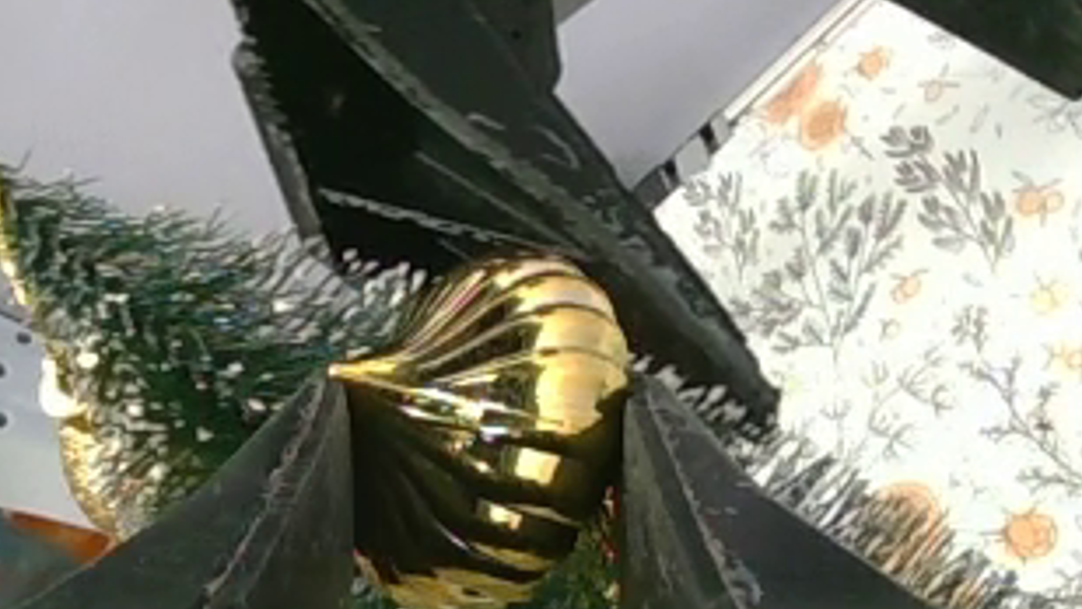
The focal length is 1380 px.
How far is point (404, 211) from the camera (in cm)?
21.9
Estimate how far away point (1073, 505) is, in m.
0.475
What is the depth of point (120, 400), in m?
0.202
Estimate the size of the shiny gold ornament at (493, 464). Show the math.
Actual size ~ 3.6 cm
Opposite edges: (465, 267), (514, 606)
Size in pixels = sqrt((514 - 465)**2 + (606 - 267)**2) = 343 px
